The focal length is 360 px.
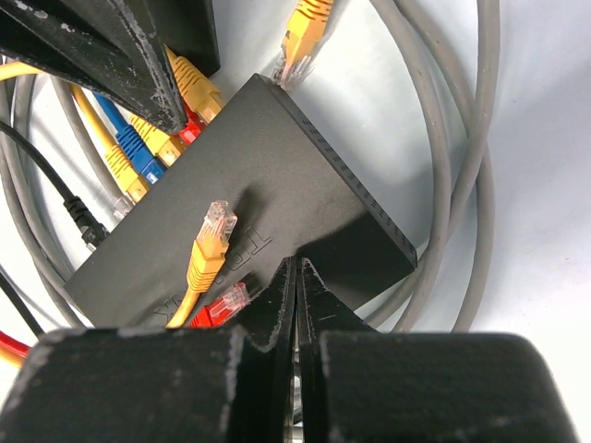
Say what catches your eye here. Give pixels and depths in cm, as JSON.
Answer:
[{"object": "loose yellow plug", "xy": [211, 245], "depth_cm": 15.2}]

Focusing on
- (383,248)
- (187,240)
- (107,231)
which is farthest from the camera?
(107,231)

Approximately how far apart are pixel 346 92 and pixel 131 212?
0.127 metres

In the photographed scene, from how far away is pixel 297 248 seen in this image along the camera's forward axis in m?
0.172

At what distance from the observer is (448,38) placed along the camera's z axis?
0.157 m

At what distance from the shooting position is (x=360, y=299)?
169 mm

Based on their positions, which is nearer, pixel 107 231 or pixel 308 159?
pixel 308 159

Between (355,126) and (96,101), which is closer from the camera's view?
(355,126)

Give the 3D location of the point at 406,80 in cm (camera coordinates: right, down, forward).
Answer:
(4.9, -6.0, 16.7)

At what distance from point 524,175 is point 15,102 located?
0.289 m

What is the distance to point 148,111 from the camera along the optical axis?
0.488 feet

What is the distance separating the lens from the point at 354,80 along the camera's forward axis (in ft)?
0.572

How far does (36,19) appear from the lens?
122 millimetres

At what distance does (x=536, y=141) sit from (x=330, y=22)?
10.7cm

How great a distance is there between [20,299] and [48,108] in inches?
5.87

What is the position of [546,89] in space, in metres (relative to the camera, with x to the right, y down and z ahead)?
(0.103, -0.050, 0.150)

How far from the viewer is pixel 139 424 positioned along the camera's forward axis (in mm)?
29

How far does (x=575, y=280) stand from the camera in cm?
16.2
